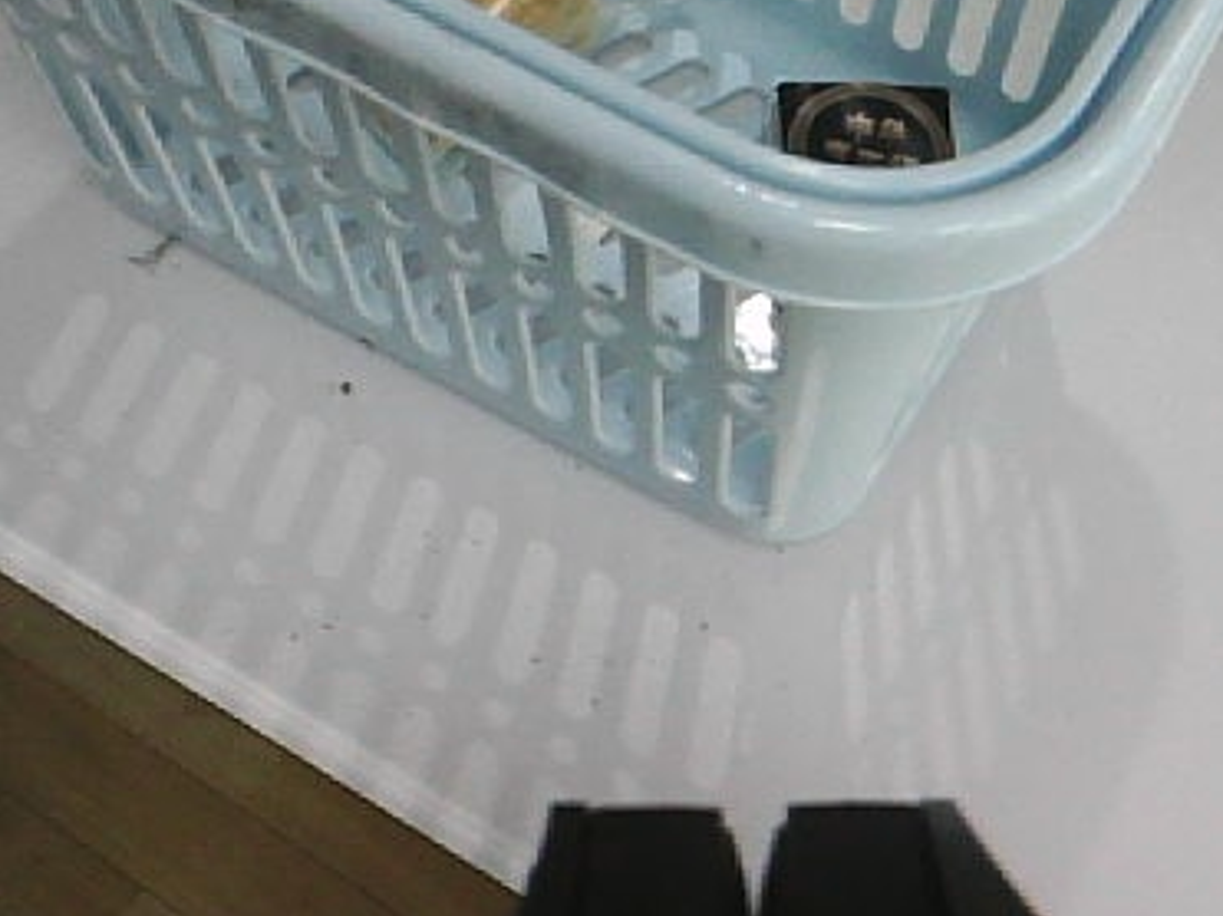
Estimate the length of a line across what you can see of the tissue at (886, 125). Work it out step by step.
Actual span ≈ 5.3 cm
Edge pixels: (776, 125), (951, 125)
Span in the image = 951 - 776 = 175 px
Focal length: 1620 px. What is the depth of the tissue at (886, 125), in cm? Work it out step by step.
Depth = focal length * actual span / span in the image = 1620 * 5.3 / 175 = 49.1 cm
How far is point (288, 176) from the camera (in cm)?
39.7
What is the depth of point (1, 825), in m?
1.13
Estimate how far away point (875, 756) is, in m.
0.42
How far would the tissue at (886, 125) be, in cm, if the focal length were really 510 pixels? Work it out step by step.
Depth = focal length * actual span / span in the image = 510 * 5.3 / 175 = 15.4 cm
